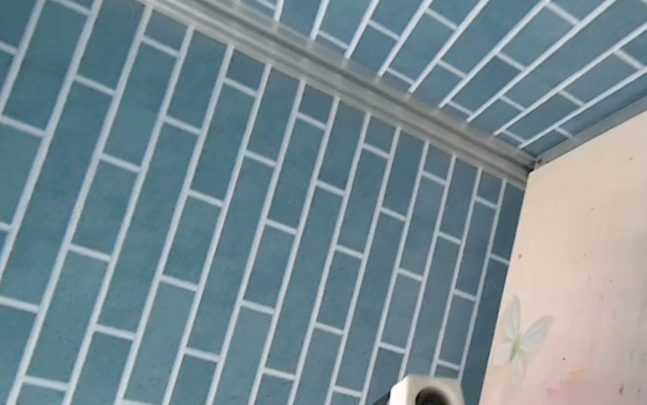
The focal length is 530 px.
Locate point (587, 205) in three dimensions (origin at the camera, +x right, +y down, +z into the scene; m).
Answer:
(0.275, -0.003, 0.523)

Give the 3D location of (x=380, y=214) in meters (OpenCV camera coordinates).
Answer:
(0.075, 0.015, 0.693)

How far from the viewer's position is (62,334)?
0.599 metres

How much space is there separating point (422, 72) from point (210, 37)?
9.25 inches

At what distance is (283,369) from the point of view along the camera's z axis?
2.060 ft

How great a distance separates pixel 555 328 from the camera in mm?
500

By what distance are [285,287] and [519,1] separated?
1.236 feet

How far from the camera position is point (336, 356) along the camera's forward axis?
64.3cm

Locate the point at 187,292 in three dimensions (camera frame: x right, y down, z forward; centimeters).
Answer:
(-13.9, 9.6, 62.9)

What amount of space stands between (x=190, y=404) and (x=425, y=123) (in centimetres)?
42.0

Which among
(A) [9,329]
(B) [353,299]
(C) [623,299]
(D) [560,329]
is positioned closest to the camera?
(C) [623,299]

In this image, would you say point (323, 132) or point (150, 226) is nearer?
point (150, 226)

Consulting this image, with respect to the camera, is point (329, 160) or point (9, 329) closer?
point (9, 329)

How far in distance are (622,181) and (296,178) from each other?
1.221 feet

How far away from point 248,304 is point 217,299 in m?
0.032

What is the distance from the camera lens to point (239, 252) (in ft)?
2.130

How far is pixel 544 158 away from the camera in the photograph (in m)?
0.680

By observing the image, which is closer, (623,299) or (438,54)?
(623,299)

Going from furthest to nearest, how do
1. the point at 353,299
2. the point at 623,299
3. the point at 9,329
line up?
the point at 353,299, the point at 9,329, the point at 623,299

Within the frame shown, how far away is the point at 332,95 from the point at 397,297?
9.56 inches

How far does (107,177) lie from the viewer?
642mm

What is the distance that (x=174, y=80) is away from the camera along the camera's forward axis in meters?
0.678

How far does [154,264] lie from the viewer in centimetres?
63.0
